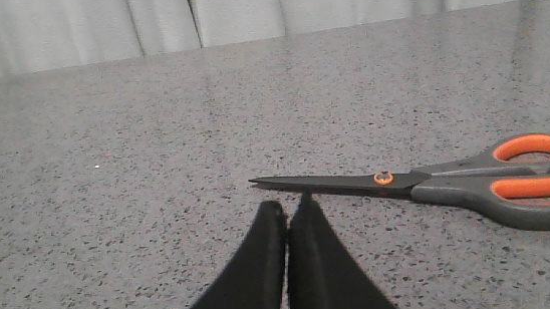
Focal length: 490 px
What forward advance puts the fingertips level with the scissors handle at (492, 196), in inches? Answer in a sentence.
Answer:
To be level with the scissors handle at (492, 196), the gripper must still advance 4.5 in.
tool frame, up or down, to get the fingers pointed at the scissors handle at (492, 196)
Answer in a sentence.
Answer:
To aim directly at the scissors handle at (492, 196), the end effector must shift, in its own frame, down.
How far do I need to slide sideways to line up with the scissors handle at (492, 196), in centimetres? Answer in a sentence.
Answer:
The left/right displacement of the scissors handle at (492, 196) relative to the tool tip is 10.2 cm right.
